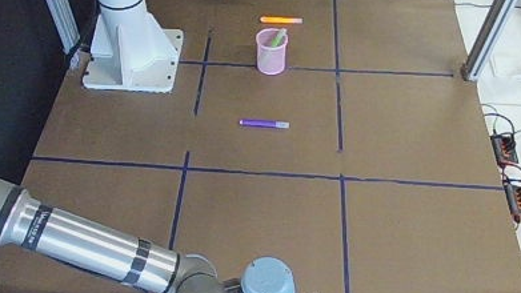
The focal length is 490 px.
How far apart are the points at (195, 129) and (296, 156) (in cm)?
28.4
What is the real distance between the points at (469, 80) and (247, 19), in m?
0.712
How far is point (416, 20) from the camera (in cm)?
161.2
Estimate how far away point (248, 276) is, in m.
0.713
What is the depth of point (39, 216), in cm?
74.6
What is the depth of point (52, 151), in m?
1.282
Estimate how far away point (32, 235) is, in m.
0.744
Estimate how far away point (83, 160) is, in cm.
126.8
